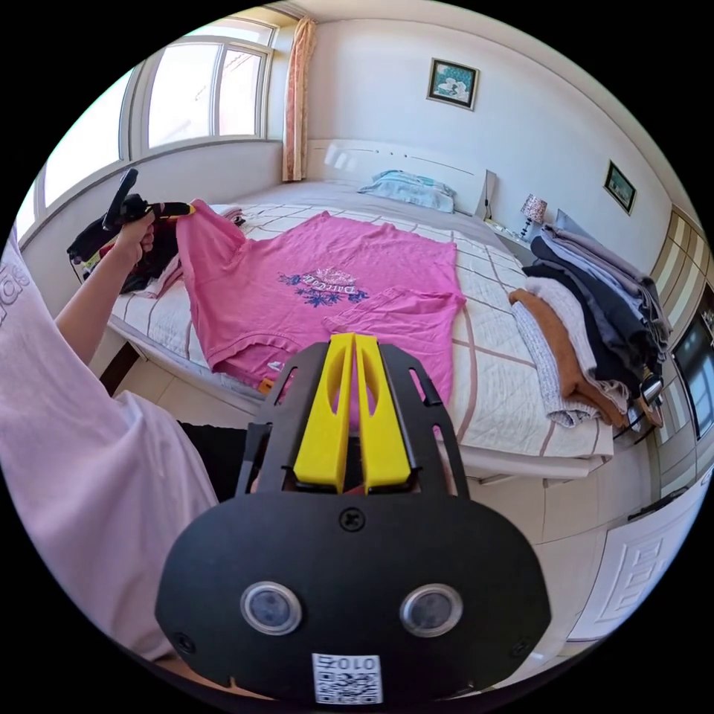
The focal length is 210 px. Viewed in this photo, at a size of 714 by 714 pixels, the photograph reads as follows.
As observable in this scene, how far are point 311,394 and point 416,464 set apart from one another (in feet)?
0.16

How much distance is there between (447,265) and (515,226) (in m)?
1.89

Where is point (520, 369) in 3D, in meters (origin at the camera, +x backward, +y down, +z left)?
(-0.312, 0.008, -0.296)

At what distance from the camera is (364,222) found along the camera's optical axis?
71.6 centimetres

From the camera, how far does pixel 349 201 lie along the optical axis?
3.339ft

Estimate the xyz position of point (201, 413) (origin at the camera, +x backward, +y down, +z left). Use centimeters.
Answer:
(-76.3, 21.8, 69.3)

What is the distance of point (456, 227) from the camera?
934 millimetres

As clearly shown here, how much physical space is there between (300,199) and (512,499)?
6.264 feet

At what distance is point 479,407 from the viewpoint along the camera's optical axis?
0.28m

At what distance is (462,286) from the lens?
0.48 m

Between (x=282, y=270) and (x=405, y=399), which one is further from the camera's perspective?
(x=282, y=270)

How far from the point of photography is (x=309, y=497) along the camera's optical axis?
4.9cm

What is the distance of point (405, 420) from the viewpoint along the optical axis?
7.4cm

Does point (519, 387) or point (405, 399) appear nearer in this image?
point (405, 399)

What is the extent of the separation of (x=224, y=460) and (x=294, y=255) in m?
0.47

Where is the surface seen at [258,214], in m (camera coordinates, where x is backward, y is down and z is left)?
(-0.746, -0.685, 0.454)

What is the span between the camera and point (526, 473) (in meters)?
0.32

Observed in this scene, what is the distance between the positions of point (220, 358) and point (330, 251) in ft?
1.24

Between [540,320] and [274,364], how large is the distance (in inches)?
19.86

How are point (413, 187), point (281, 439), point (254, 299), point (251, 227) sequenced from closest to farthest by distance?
1. point (281, 439)
2. point (254, 299)
3. point (251, 227)
4. point (413, 187)

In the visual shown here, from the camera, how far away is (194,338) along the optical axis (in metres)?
0.34

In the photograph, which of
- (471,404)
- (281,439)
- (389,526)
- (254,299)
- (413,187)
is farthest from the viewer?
(413,187)

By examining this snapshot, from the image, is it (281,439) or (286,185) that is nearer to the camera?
(281,439)
